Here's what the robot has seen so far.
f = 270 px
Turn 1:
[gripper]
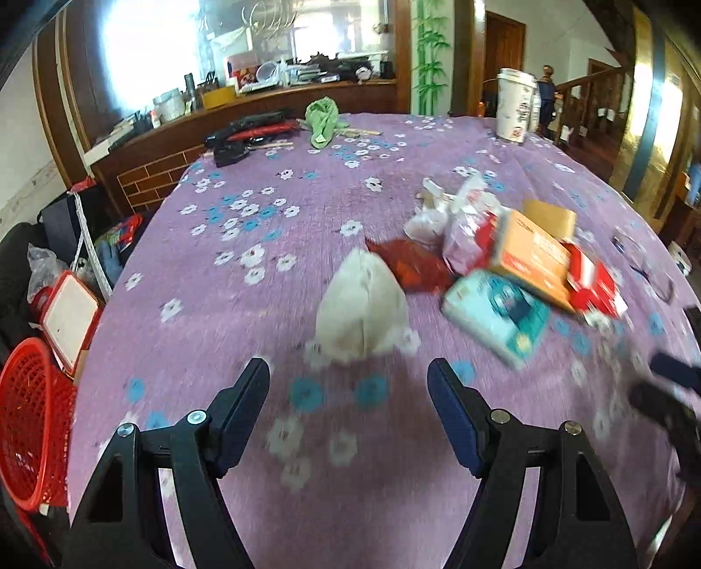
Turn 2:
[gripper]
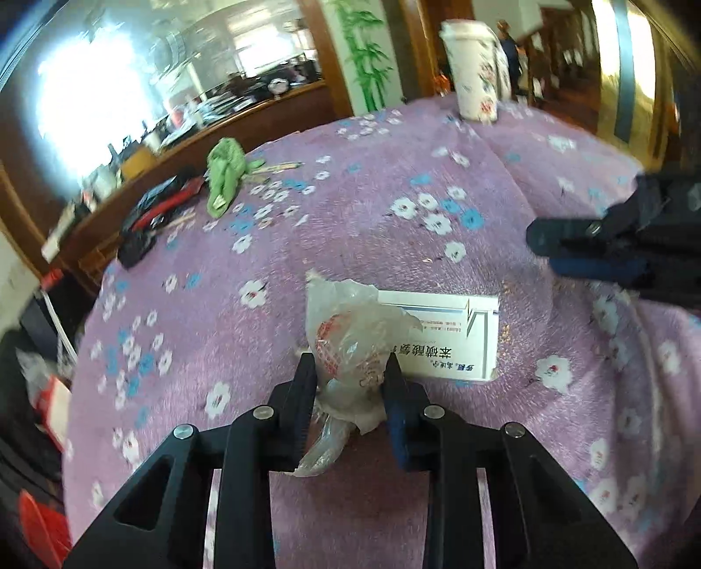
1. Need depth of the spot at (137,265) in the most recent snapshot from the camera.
roughly 316 millimeters
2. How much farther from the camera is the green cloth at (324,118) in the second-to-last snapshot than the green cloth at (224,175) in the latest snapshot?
98 millimeters
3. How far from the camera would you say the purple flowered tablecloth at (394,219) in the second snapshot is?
roughly 227 millimeters
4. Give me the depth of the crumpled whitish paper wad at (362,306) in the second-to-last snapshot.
roughly 146 millimeters
